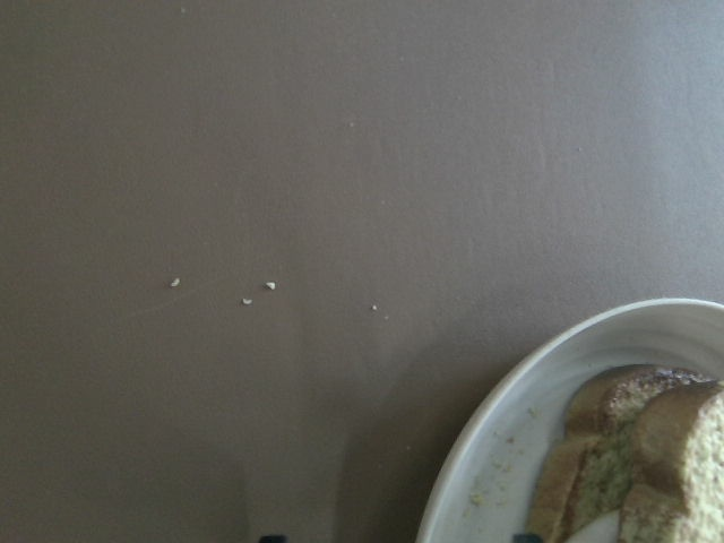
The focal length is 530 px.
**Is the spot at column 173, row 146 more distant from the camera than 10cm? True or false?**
True

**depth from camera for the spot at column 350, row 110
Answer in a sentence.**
Seen from the camera, the spot at column 350, row 110 lies at a depth of 17.7cm.

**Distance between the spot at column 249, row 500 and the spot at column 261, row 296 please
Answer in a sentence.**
Measured point to point, the spot at column 249, row 500 and the spot at column 261, row 296 are 6.2cm apart.

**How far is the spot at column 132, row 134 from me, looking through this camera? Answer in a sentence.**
The camera depth at the spot at column 132, row 134 is 15.6cm.

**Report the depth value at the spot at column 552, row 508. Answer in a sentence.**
The distance from the camera to the spot at column 552, row 508 is 16.8cm.

